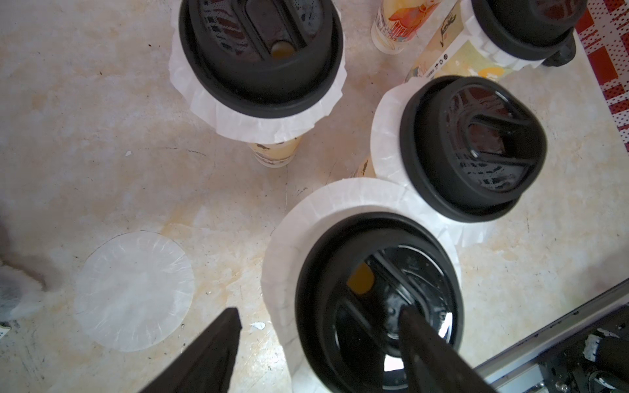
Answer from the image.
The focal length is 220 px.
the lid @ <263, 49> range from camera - 4 inches
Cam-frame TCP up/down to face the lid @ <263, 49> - up
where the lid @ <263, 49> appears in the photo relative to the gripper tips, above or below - above
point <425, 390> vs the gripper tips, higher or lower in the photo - lower
